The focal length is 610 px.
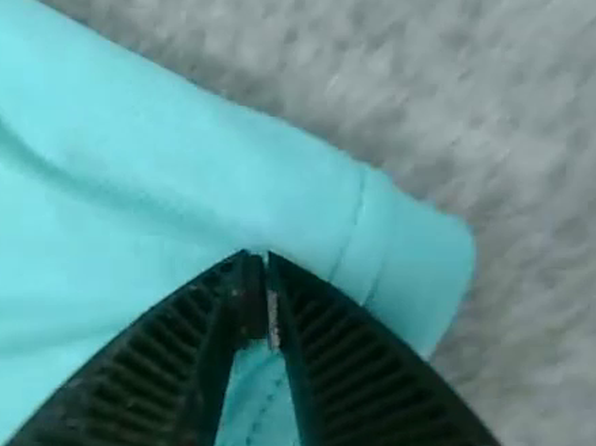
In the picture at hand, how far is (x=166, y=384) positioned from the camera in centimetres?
9.5

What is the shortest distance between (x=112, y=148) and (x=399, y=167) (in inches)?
2.17

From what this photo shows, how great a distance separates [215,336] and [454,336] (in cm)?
5.5

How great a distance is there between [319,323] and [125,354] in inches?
1.30

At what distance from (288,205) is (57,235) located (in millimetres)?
46

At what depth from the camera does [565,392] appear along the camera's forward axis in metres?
0.142

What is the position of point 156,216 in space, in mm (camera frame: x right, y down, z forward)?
(-28, -1, 121)

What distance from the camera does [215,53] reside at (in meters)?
0.109

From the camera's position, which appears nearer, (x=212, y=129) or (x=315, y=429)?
(x=315, y=429)

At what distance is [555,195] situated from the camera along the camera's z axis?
0.408ft

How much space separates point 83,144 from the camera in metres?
0.114

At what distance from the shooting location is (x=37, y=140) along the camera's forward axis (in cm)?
11.3

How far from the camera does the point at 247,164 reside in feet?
0.386

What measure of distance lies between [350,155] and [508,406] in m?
0.070

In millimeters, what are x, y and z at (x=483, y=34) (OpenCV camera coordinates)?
(34, -34, 112)

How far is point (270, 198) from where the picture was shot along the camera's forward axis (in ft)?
0.396

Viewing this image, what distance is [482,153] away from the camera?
0.120 meters

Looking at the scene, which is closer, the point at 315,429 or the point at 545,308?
the point at 315,429

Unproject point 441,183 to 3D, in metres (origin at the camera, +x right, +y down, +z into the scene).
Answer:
(0.028, -0.008, 0.122)

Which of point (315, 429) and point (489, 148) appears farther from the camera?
point (489, 148)

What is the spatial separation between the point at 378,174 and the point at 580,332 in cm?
5.9
